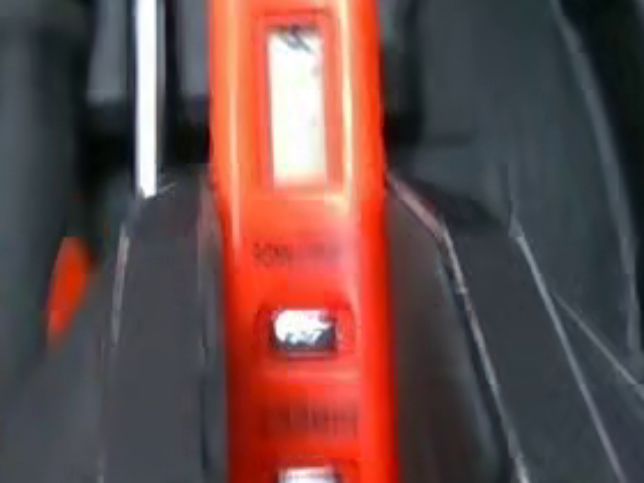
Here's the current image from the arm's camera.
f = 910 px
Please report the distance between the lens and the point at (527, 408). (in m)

0.063m

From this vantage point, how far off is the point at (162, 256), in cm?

7.4cm

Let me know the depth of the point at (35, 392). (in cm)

6.3cm

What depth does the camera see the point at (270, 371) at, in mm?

84mm

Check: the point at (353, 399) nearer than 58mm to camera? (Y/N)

N

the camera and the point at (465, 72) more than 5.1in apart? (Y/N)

Y

